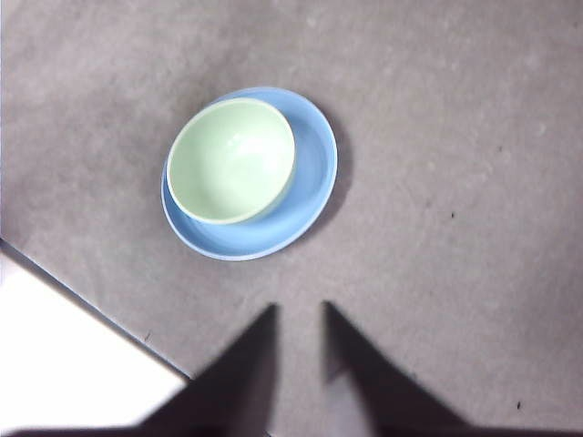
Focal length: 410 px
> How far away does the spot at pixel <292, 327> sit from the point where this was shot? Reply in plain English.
The spot at pixel <292, 327> has a depth from the camera of 39.4 cm.
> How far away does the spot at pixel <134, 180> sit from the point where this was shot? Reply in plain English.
The spot at pixel <134, 180> has a depth from the camera of 50.7 cm.
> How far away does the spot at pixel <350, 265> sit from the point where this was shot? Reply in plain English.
The spot at pixel <350, 265> has a depth from the camera of 40.0 cm.
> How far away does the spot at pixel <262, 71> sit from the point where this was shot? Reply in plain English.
The spot at pixel <262, 71> has a depth from the camera of 51.7 cm.
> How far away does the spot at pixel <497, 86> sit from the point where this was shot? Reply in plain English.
The spot at pixel <497, 86> has a depth from the camera of 42.9 cm.
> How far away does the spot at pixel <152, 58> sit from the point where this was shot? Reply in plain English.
The spot at pixel <152, 58> has a depth from the camera of 57.2 cm.
